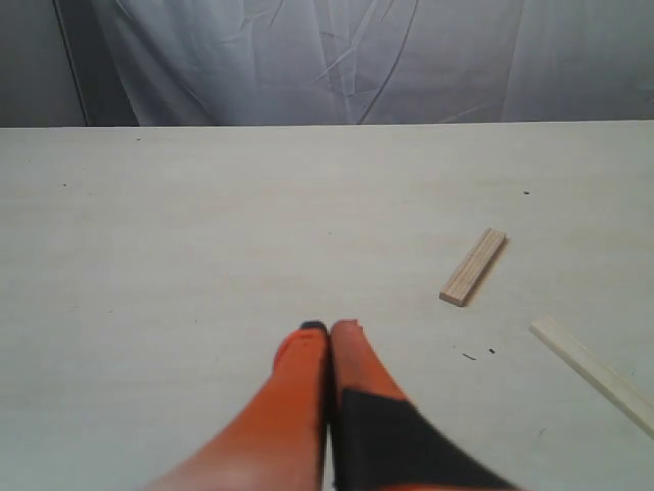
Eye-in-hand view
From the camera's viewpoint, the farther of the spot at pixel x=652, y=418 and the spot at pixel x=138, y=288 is the spot at pixel x=138, y=288.
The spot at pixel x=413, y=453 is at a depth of 6.7 centimeters.
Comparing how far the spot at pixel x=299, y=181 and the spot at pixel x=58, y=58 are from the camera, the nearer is the spot at pixel x=299, y=181.
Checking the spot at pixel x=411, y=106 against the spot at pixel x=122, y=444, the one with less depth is the spot at pixel x=122, y=444.
